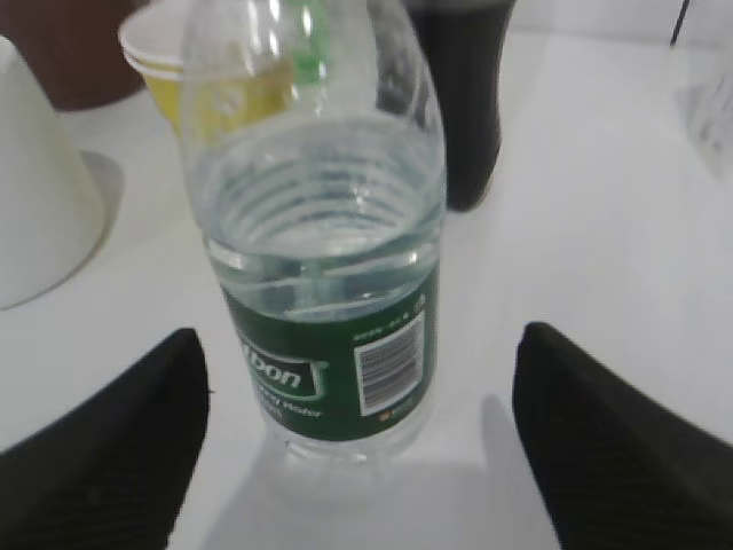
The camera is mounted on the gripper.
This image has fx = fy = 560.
From the camera's point of view, which is nearer: the spot at (362, 432) or the spot at (409, 281)?
Answer:
The spot at (409, 281)
ok so the cestbon at (333, 311) and the spot at (152, 285), which one is further away from the camera in this shot
Answer:
The spot at (152, 285)
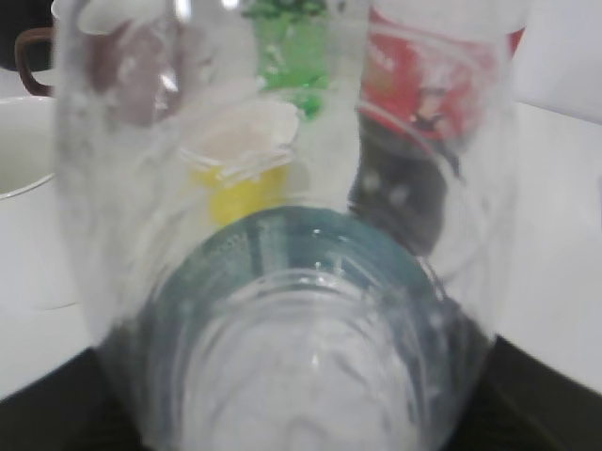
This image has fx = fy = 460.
From the camera's point of view, which is nearer: the spot at (91, 427) or the spot at (484, 327)?
Answer:
The spot at (91, 427)
ok so the spot at (23, 312) and the spot at (105, 428), which one is further away from the camera in this shot
Answer:
The spot at (23, 312)
